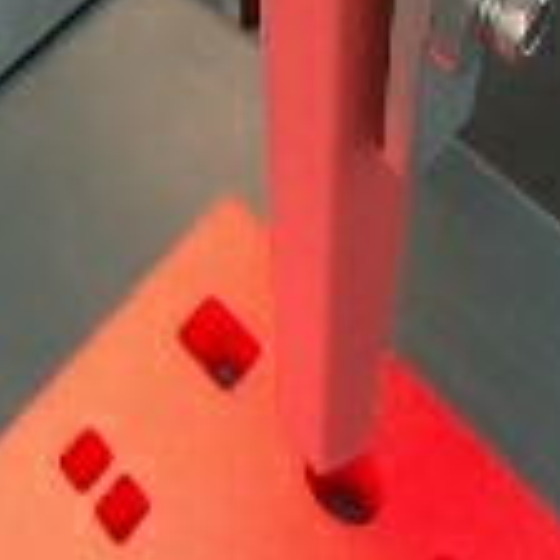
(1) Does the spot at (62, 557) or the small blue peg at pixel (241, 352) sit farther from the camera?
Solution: No small blue peg visible.
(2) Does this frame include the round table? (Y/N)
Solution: N.
(3) what is distance of the spot at (377, 172) to the camera
Report lengths in cm.
Solution: Around 14.9 cm.
(4) how far is it the spot at (242, 117) to the spot at (517, 552)
Report lengths in cm.
Solution: Around 26.0 cm.
(5) Give a pixel on the peg, and its distance along the optical axis in cm.
Solution: (337, 177), 14.3 cm
